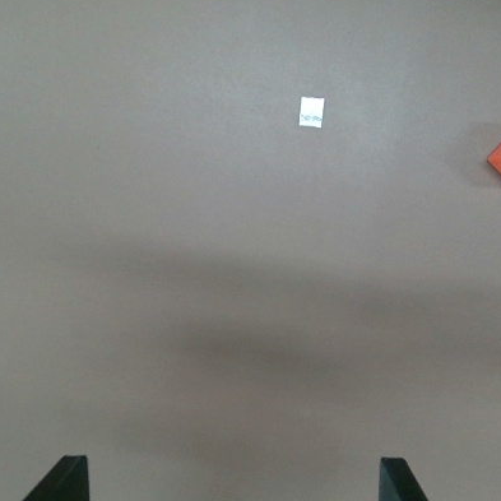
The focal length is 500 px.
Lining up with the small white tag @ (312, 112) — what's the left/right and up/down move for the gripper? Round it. Right 6 centimetres and up 21 centimetres
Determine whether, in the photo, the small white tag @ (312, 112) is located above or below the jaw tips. Above
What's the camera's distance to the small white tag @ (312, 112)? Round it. Around 53 centimetres
